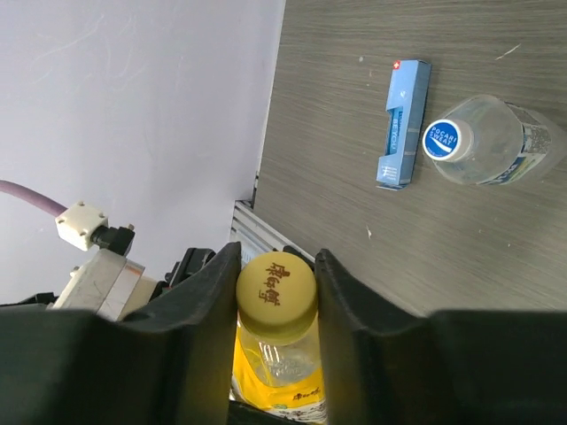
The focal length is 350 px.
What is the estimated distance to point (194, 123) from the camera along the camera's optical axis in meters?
0.719

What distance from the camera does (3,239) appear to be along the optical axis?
0.596 meters

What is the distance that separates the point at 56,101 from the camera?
56.2 cm

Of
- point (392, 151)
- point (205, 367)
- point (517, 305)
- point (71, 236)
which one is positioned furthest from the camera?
point (392, 151)

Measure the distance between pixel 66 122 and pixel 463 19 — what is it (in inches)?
24.16

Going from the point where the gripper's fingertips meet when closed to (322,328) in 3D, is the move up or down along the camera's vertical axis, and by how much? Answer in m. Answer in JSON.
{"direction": "down", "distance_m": 0.022}

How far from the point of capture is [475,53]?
0.403 m

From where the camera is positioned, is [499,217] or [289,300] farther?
[499,217]

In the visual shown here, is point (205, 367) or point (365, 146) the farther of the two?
point (365, 146)

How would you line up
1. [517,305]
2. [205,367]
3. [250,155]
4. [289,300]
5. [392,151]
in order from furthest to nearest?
[250,155], [392,151], [517,305], [289,300], [205,367]

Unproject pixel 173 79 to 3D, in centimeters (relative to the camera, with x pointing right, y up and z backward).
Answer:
(-21.2, 25.3, -65.7)

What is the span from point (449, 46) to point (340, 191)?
0.261 m

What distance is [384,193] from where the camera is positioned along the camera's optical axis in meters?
0.522

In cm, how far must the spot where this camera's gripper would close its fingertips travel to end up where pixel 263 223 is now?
62.8

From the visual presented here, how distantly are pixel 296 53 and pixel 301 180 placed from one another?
23.6 centimetres

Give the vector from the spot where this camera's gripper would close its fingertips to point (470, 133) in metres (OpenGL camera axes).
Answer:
(0.133, 0.073, -0.091)

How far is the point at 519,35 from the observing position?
36.8 centimetres

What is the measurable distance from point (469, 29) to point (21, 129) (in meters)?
0.660

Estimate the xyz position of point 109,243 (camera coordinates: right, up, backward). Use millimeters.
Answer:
(-141, -26, -277)

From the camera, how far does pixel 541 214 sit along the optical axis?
0.367 meters

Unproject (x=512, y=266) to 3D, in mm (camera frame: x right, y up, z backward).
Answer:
(261, -62, -393)

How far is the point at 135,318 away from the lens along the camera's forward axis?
0.233ft

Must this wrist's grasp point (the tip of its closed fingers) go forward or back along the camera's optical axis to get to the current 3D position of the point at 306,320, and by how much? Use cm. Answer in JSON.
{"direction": "back", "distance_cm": 3.0}

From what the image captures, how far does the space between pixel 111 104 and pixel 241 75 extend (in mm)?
269

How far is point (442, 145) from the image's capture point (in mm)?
246

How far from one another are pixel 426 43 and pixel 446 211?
220 millimetres

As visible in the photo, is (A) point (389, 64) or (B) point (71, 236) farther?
(A) point (389, 64)
